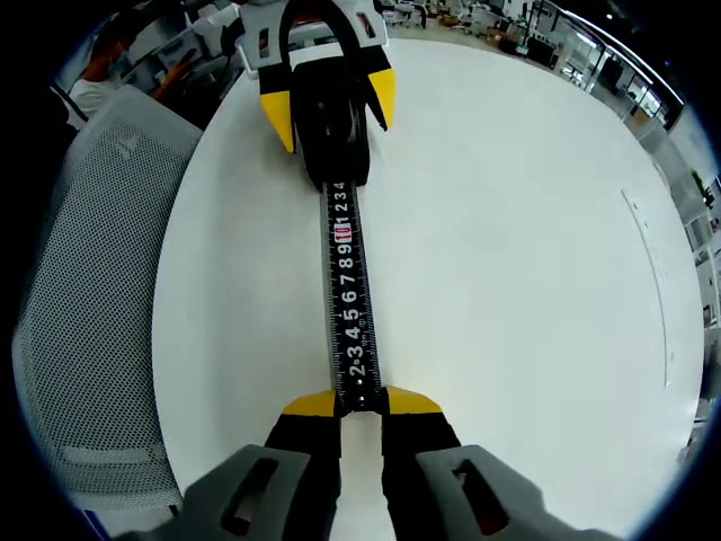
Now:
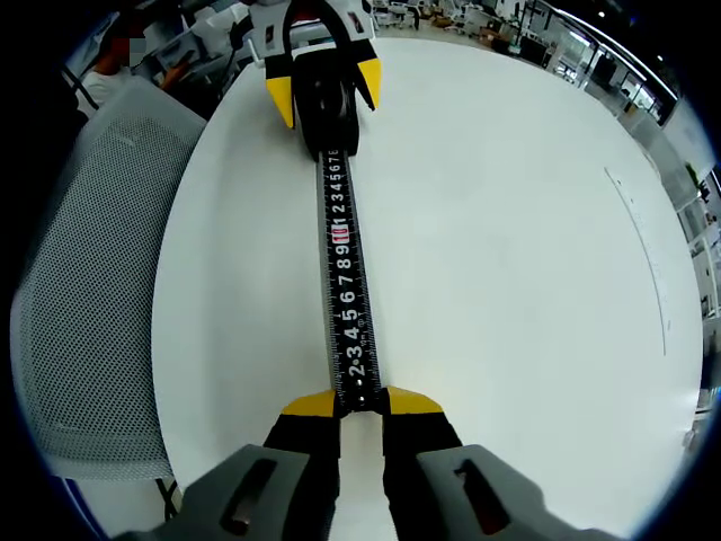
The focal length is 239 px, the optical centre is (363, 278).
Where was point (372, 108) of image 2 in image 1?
[384, 128]
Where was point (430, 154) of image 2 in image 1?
[448, 183]
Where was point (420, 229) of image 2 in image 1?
[435, 278]
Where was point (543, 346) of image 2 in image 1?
[548, 397]
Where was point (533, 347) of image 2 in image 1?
[538, 399]
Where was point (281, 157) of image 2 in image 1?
[281, 180]
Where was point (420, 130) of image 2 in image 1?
[437, 151]
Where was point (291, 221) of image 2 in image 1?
[292, 263]
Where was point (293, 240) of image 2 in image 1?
[295, 286]
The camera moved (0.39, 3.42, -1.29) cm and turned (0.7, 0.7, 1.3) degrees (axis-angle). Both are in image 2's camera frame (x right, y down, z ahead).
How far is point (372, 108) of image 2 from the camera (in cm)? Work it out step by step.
In image 1: (384, 128)
Lens distortion: too large to triangulate
Depth ≈ 16.8 cm
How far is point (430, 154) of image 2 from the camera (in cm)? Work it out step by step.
In image 1: (448, 183)
Lens distortion: too large to triangulate
Depth ≈ 18.1 cm
